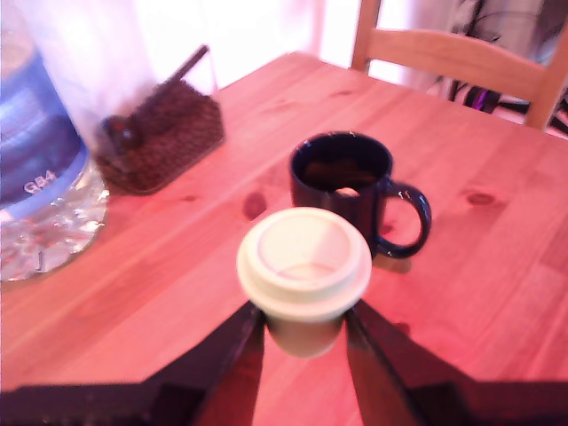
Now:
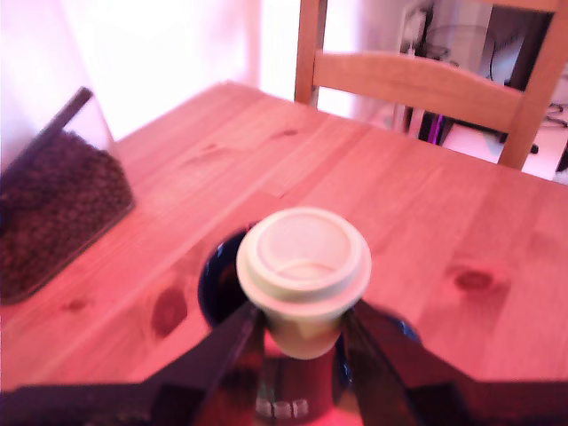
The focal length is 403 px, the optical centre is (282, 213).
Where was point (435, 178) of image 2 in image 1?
[461, 130]
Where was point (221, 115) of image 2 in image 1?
[289, 78]
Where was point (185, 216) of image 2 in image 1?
[263, 148]
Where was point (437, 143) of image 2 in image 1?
hidden
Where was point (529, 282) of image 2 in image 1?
[523, 202]
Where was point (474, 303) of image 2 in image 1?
[477, 213]
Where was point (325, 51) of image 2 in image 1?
[378, 28]
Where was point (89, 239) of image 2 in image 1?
[196, 157]
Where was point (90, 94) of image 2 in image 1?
[207, 50]
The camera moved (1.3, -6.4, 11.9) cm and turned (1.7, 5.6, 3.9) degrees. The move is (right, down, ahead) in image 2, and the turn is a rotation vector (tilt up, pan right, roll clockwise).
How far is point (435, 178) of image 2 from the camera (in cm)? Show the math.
In image 1: (461, 130)
Lens distortion: small
With the camera's turn undone = (461, 130) rotated by (-1.7, -5.6, -3.9) degrees = (409, 135)
Shift in y = 135 - 178 = -43 px
Pixels from centre = 135 - 213 = -78 px
Depth = (focal length * move down - pixels from centre * move ahead) / shift = (403 * (-6.4) - (-78) * 11.9) / (-43) = (-2579.2 - (-928.2)) / (-43) = -1651 / (-43) = 38.4 cm
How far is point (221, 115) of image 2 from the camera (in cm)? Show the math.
In image 1: (289, 78)
Lens distortion: small
With the camera's turn undone = (289, 78) rotated by (-1.7, -5.6, -3.9) degrees = (241, 92)
Shift in y = 92 - 115 = -23 px
Pixels from centre = 92 - 213 = -121 px
Depth = (focal length * move down - pixels from centre * move ahead) / shift = (403 * (-6.4) - (-121) * 11.9) / (-23) = (-2579.2 - (-1439.9)) / (-23) = -1139.3 / (-23) = 49.5 cm
